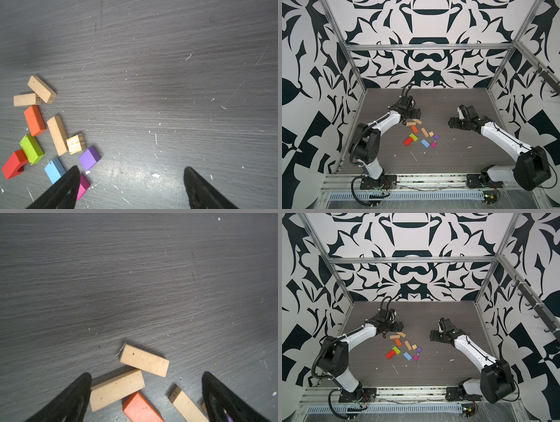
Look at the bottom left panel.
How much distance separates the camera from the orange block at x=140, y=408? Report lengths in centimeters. 16.7 cm
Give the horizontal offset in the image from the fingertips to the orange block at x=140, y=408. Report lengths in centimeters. left 0.4 cm
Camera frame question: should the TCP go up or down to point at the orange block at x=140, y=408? down
